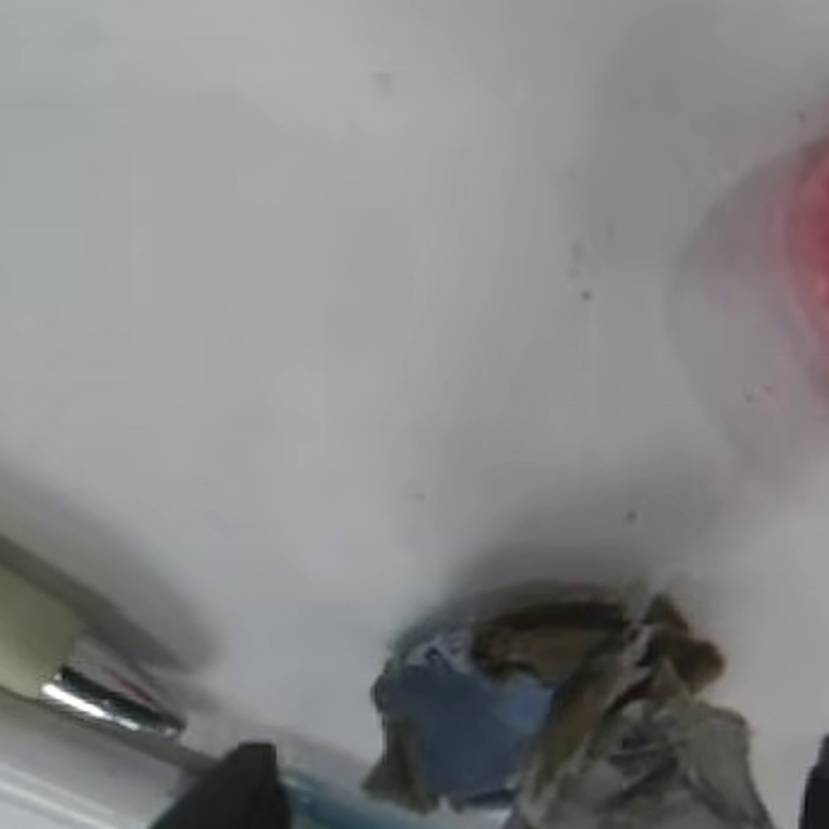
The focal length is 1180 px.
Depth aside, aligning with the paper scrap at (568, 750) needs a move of 0.3 centimetres right and 0.3 centimetres up.
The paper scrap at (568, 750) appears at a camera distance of 11.9 centimetres.
